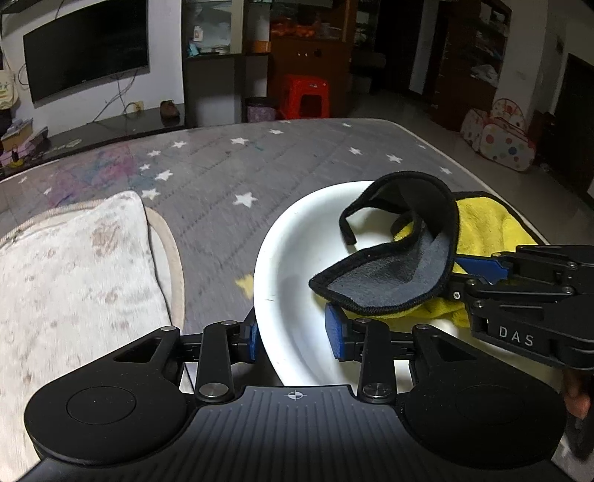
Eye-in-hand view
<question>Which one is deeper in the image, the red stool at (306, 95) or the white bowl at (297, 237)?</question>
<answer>The red stool</answer>
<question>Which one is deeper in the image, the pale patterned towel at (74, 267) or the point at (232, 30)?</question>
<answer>The point at (232, 30)</answer>
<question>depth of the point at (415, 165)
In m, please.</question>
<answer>About 0.371 m</answer>
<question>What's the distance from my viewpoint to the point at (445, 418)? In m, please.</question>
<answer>About 0.045 m</answer>
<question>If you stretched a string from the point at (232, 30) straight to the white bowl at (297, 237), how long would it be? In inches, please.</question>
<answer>About 69.9 in</answer>
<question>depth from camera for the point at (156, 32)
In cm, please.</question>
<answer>About 135.8 cm</answer>
